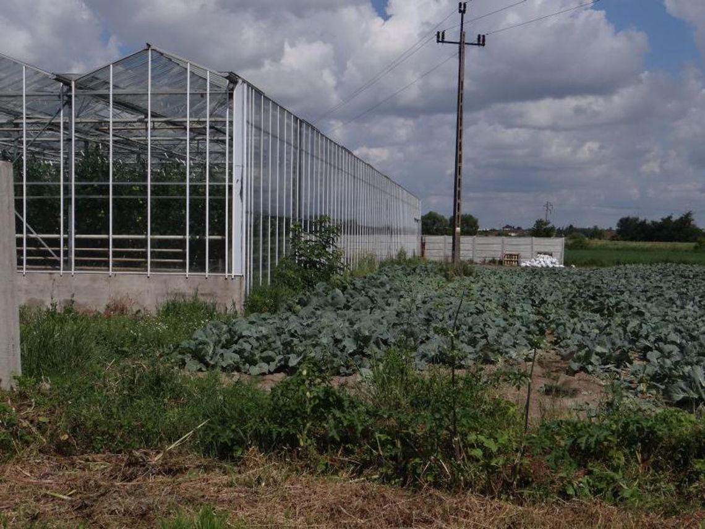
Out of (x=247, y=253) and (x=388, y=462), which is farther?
(x=247, y=253)

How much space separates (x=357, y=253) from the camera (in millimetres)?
29641

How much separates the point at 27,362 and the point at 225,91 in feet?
28.2

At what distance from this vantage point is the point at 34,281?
15.9 m

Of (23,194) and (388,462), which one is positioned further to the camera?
(23,194)

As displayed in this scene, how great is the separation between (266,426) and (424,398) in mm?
1360

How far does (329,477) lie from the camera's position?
607cm

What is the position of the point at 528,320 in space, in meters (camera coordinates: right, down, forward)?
(2.69, 0.85, 11.82)

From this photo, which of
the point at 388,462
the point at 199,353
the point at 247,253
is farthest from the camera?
the point at 247,253

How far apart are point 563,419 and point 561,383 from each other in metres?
1.84

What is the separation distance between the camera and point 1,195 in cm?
779

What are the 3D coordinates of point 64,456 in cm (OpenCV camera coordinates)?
(-243, 162, 652)

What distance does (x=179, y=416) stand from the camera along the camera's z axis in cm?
686

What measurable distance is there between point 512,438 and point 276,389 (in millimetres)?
2023

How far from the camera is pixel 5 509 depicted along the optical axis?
541cm

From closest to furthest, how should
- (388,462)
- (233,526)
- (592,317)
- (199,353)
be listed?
(233,526), (388,462), (199,353), (592,317)

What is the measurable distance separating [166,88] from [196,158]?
2.95 metres

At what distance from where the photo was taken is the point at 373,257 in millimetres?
32312

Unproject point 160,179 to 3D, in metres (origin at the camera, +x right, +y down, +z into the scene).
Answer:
(-3.95, -1.76, 15.92)

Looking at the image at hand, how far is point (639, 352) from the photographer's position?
10.2 metres

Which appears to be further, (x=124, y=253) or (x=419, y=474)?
(x=124, y=253)

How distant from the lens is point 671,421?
6.07 metres

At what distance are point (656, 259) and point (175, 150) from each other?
151 feet
